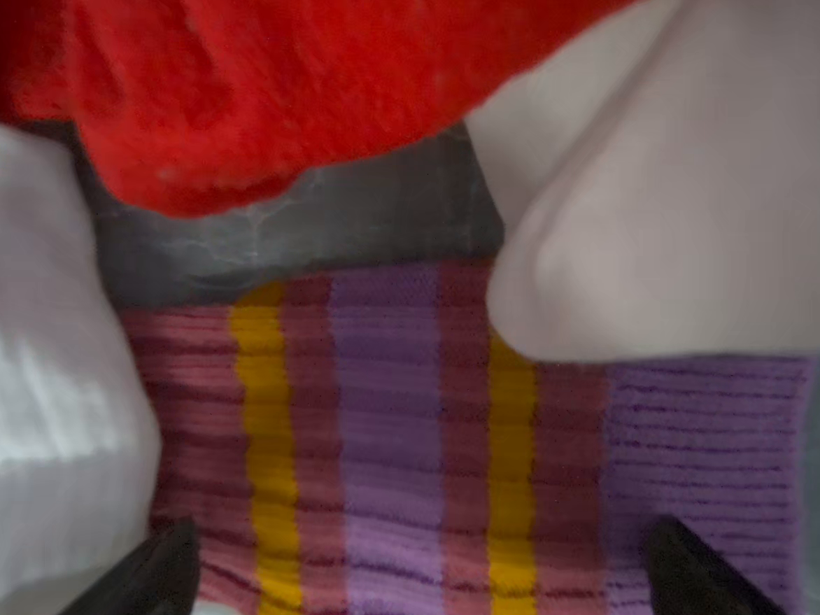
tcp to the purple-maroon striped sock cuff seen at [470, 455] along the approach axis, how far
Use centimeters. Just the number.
1.0
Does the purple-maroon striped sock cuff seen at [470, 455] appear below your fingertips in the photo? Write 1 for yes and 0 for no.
0
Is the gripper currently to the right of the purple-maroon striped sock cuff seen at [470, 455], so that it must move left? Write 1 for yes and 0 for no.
0
